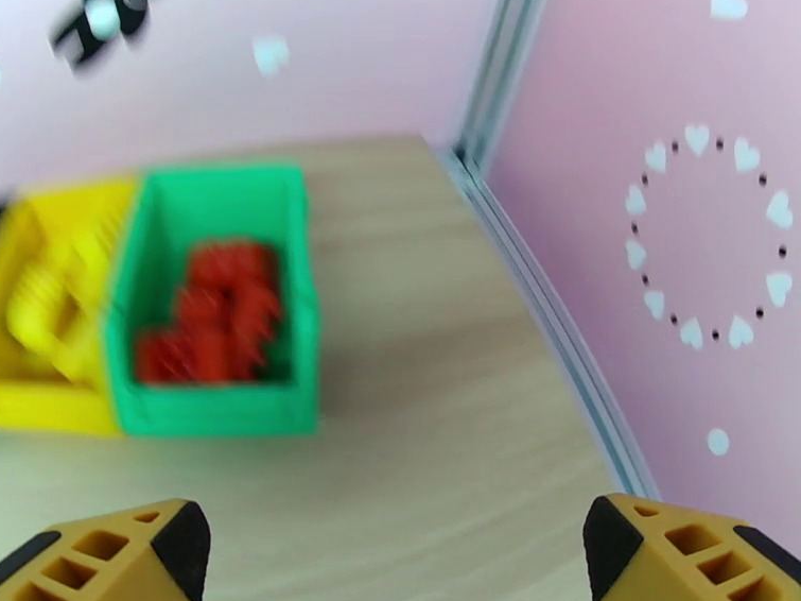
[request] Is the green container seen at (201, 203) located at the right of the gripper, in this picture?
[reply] Nope
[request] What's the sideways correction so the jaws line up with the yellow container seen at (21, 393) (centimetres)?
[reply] 22.5 cm left
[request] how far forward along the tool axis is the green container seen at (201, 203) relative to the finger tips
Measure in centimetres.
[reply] 24.0 cm
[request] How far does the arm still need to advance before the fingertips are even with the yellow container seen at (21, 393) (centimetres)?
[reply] 9.0 cm
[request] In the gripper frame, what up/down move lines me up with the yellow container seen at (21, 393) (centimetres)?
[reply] 4.8 cm down
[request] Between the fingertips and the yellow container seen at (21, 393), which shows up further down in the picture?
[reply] The fingertips
